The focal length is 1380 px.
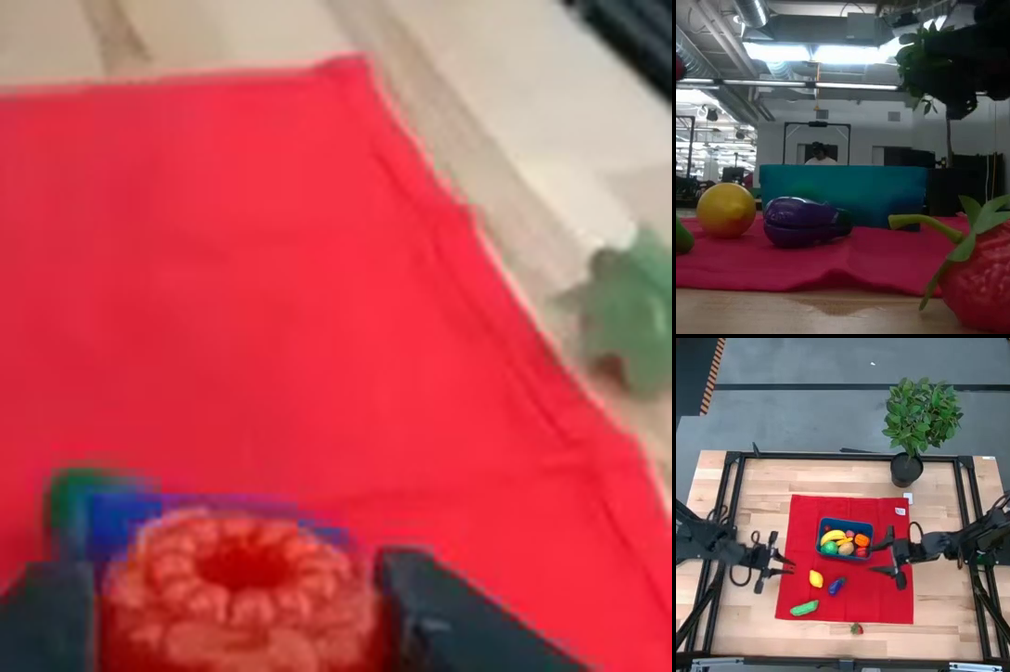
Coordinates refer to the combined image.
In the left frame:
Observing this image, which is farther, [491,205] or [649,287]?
[491,205]

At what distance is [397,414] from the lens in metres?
0.349

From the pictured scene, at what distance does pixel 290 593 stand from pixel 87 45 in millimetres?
460

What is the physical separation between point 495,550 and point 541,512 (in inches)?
0.71

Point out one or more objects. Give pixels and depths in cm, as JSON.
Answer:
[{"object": "red cloth", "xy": [389, 337], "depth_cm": 37.5}]

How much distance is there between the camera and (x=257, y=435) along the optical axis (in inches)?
13.29

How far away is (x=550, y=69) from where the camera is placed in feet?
1.710

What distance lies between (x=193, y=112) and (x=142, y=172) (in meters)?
0.047

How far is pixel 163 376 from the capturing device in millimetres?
355

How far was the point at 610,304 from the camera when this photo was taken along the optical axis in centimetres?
36.2

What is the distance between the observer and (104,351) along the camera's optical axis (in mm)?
362

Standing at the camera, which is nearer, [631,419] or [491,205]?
[631,419]

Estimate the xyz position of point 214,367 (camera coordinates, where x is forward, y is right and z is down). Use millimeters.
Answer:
(360, -33, 8)

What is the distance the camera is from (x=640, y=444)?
13.72 inches

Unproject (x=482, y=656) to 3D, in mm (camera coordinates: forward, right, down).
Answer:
(87, 9, 20)

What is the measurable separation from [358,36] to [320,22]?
0.020 m

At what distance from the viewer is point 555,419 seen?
0.351 meters
